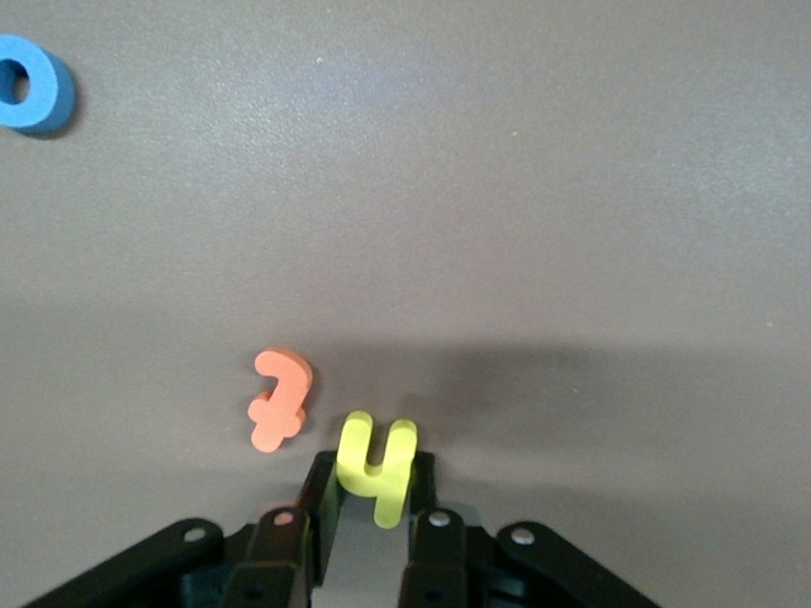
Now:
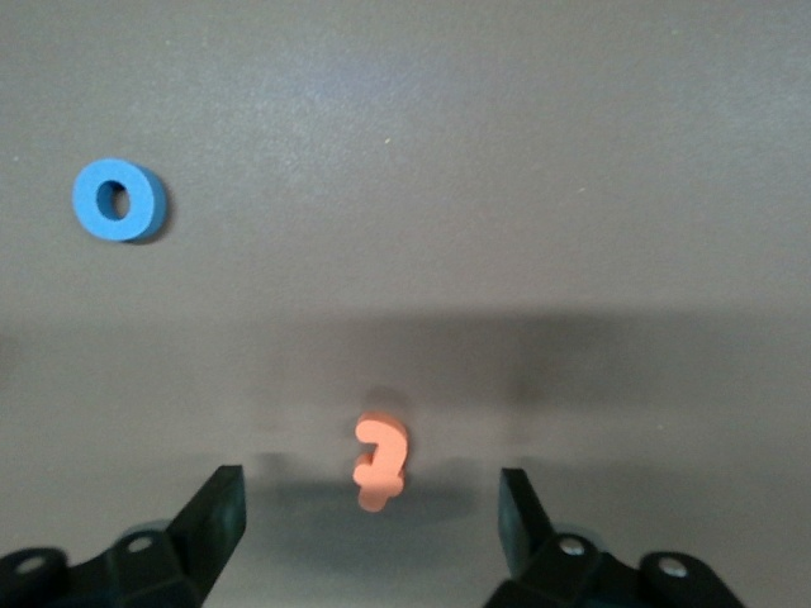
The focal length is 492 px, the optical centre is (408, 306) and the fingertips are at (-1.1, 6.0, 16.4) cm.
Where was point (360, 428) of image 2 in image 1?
[259, 359]
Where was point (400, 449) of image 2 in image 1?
[301, 386]
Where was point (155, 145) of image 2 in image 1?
[68, 33]
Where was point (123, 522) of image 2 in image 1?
out of view
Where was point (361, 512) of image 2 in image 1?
[253, 451]
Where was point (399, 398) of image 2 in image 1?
[314, 339]
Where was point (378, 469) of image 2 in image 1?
[275, 405]
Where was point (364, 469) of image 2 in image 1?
[260, 404]
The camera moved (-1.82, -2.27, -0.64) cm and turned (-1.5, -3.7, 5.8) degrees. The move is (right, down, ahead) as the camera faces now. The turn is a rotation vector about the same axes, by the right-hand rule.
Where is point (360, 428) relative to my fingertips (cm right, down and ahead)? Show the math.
In image 1: (259, 359)
Lens distortion: small
With the camera's turn undone = (259, 359) rotated by (1.5, 3.7, -5.8) degrees = (299, 358)
Shift in y = 358 - 428 = -70 px
Pixels from centre = 358 - 306 = 52 px
Depth = (focal length · move down - pixels from centre · move ahead) / shift = (492 · (-2.27) - 52 · (-0.64)) / (-70) = (-1116.84 - (-33.28)) / (-70) = -1083.56 / (-70) = 15.5 cm
Right of the camera = (x - centre x) · depth / focal length = (360 - 408) · 15.5 / 492 = -1.5 cm
Down from the camera = (y - centre y) · depth / focal length = (428 - 306) · 15.5 / 492 = 3.8 cm
From the fingertips = (right, down, depth) - fingertips = (-1.5, 3.8, 15.5) - (-1.1, 6.0, 16.4) = (-0.4, -2.2, -0.9) cm
Between the fingers? no
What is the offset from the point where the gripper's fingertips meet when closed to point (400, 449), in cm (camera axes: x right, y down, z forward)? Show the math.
In image 1: (301, 386)
Lens distortion: small
With the camera's turn undone = (301, 386) rotated by (1.5, 3.7, -5.8) degrees = (342, 381)
Shift in y = 381 - 449 = -68 px
Pixels from centre = 381 - 306 = 75 px
Depth = (focal length · move down - pixels from centre · move ahead) / shift = (492 · (-2.27) - 75 · (-0.64)) / (-68) = (-1116.84 - (-48)) / (-68) = -1068.84 / (-68) = 15.7 cm
Right of the camera = (x - centre x) · depth / focal length = (400 - 408) · 15.7 / 492 = -0.3 cm
Down from the camera = (y - centre y) · depth / focal length = (449 - 306) · 15.7 / 492 = 4.6 cm
From the fingertips = (right, down, depth) - fingertips = (-0.3, 4.6, 15.7) - (-1.1, 6.0, 16.4) = (0.8, -1.4, -0.7) cm
Between the fingers? maybe
